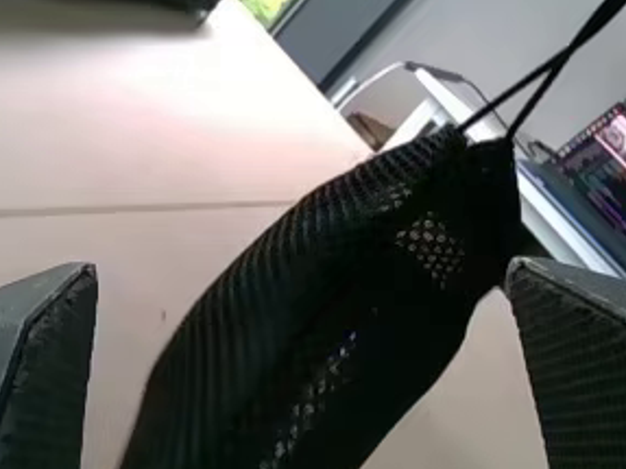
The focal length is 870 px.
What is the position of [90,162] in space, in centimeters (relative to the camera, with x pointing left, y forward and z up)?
(10.5, 39.9, 3.4)

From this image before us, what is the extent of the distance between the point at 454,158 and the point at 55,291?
8.3cm

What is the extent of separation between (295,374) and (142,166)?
0.306 meters

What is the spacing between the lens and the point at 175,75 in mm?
564

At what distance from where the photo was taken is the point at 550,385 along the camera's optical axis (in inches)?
3.81

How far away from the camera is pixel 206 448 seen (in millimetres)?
144

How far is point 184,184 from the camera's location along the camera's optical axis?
45.3cm

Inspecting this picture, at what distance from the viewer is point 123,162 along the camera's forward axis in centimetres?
42.3

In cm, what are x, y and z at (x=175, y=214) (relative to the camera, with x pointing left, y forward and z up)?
(6.8, 42.2, 1.0)

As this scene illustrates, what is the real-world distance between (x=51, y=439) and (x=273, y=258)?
85 millimetres

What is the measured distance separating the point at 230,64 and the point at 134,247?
0.330 m

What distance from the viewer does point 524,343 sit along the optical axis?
0.360 ft

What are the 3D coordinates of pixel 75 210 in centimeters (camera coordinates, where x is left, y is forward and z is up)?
(10.1, 36.0, 1.0)

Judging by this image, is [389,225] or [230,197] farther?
[230,197]

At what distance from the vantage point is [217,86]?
60.9 cm

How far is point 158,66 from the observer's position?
554 mm

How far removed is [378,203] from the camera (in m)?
0.151

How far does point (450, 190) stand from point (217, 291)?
5.1 centimetres

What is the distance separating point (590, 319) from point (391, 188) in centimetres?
6.9
